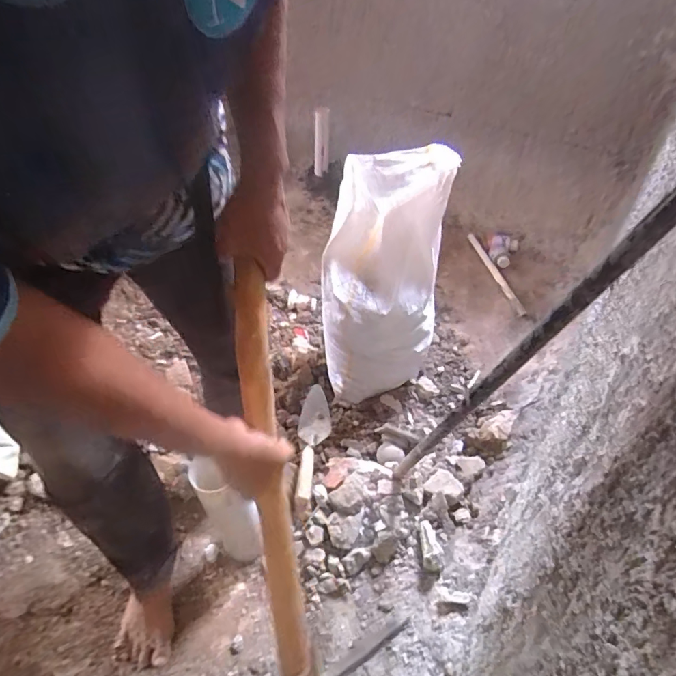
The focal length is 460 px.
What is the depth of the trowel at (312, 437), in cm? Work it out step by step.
Endpoints: (318, 384), (297, 501)
Physical size ~ 29.4 cm
Size in the image = sqrt((318 - 297)**2 + (501 - 384)**2) = 119 px
Distance = focal length * physical size / size in the image = 460 * 29.4 / 119 = 113.6 cm
